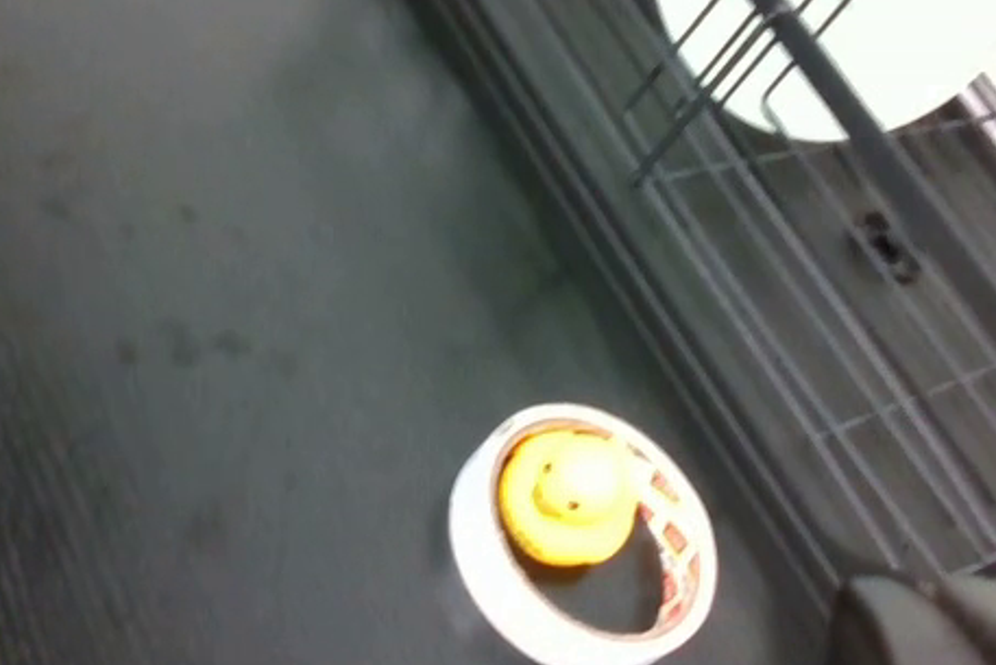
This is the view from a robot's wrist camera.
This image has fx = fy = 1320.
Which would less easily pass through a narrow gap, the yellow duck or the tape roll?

the tape roll

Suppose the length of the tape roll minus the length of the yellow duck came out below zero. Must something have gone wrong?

yes

